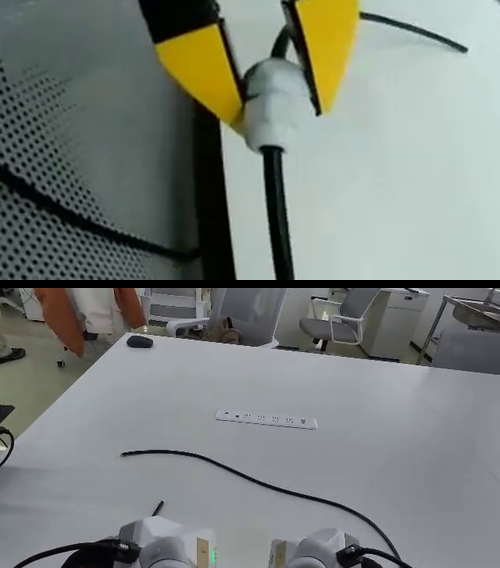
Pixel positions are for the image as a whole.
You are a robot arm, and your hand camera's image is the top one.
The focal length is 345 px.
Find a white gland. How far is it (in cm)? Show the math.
Position in the image: (274, 103)
Edge pixels: (244, 101), (313, 112)
Apparent size = sqrt((313 - 244)^2 + (112 - 101)^2) = 70 px
Real size ≈ 2.3 cm
Depth = focal length * real size / apparent size = 345 * 2.3 / 70 = 11.3 cm
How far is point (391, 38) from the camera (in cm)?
29.7
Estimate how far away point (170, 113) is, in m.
0.23
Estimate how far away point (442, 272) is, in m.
0.21
